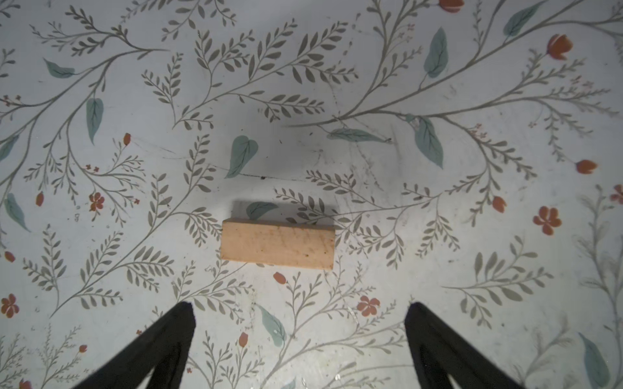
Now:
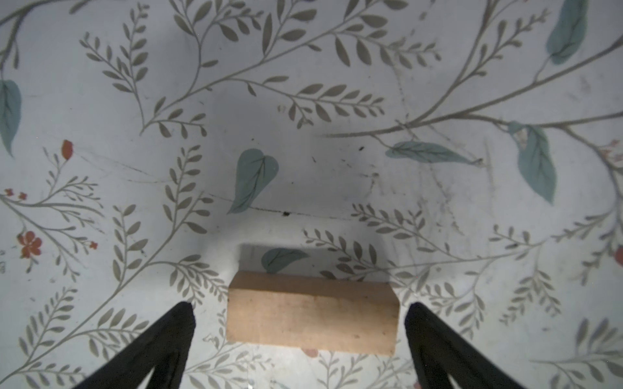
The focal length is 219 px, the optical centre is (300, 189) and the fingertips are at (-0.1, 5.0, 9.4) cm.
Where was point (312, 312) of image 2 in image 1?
[276, 238]
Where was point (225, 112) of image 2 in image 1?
[225, 113]
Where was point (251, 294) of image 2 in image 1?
[237, 226]
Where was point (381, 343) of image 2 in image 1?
[323, 260]
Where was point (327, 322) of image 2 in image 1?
[286, 245]
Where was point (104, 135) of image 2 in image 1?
[150, 129]
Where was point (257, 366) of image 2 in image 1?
[242, 291]
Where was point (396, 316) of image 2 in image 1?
[332, 240]
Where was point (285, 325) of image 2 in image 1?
[259, 247]
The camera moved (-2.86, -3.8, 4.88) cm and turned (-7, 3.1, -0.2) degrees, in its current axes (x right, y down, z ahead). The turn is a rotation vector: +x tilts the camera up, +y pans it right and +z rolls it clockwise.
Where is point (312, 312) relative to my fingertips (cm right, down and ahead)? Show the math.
In image 1: (276, 238)
Lens distortion: small
Corrected for the turn = (276, 238) rotated by (7, -3.1, 0.2) degrees = (264, 211)
Parallax in y = 211 − 312 = -101 px
Pixels from centre = 211 − 189 = 22 px
Depth = (focal length × move down − pixels from centre × move ahead) / parallax = (219 × (-3.8) − 22 × 4.88) / (-101) = (-832.2 − 107.36) / (-101) = -939.56 / (-101) = 9.3 cm
Right of the camera ≈ 0.5 cm
Down from the camera ≈ 4.9 cm
Offset = (right, down, depth) − fingertips = (0.5, 4.9, 9.3) − (-0.1, 5.0, 9.4) = (0.6, -0.1, -0.1) cm
Would the fingertips close on that exact spot? yes
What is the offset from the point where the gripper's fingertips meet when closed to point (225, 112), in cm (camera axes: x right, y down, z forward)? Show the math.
In image 1: (225, 113)
Lens distortion: small, but non-square pixels can throw off triangulation
Depth ≈ 10.0 cm
Right of the camera ≈ -3.4 cm
Down from the camera ≈ -3.3 cm
Offset = (right, down, depth) − fingertips = (-3.4, -3.3, 10.0) − (-0.1, 5.0, 9.4) = (-3.3, -8.3, 0.6) cm
Would the fingertips close on that exact spot? no
